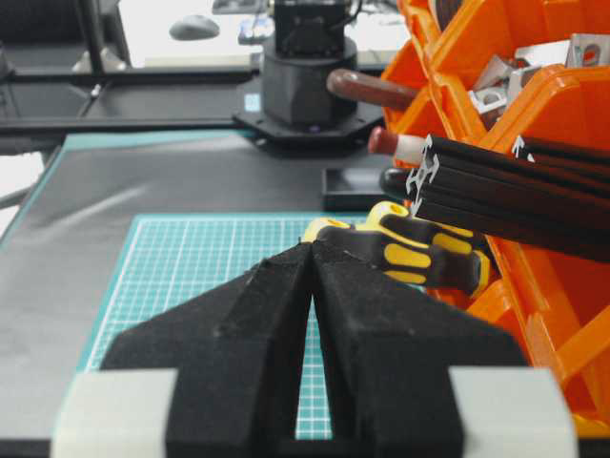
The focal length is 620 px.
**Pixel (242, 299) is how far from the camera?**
0.102 m

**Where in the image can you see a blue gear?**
can't see any blue gear

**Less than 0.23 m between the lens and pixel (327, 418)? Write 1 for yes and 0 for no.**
0

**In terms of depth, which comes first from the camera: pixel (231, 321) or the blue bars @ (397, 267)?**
blue bars not found

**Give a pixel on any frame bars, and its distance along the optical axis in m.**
(505, 196), 0.190 m

